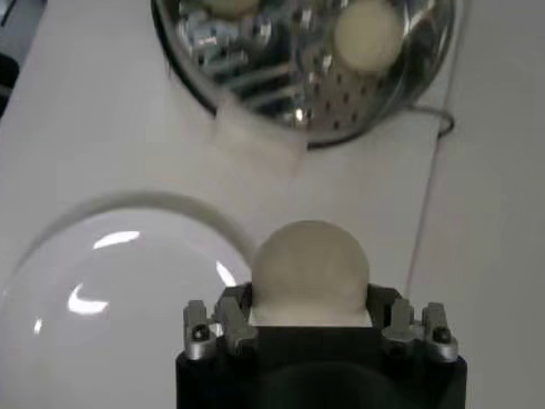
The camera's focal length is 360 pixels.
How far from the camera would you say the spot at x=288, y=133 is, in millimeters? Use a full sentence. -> The camera is separated from the spot at x=288, y=133 by 326 millimeters.
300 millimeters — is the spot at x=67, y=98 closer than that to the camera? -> No.
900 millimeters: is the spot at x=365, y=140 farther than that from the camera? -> No.
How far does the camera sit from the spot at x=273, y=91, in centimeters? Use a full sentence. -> The camera is separated from the spot at x=273, y=91 by 38.7 centimeters.
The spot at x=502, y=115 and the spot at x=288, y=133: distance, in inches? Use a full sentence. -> The estimated distance from the spot at x=288, y=133 to the spot at x=502, y=115 is 19.6 inches.
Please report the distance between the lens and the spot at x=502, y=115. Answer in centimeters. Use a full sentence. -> From the lens, the spot at x=502, y=115 is about 61.8 centimeters away.
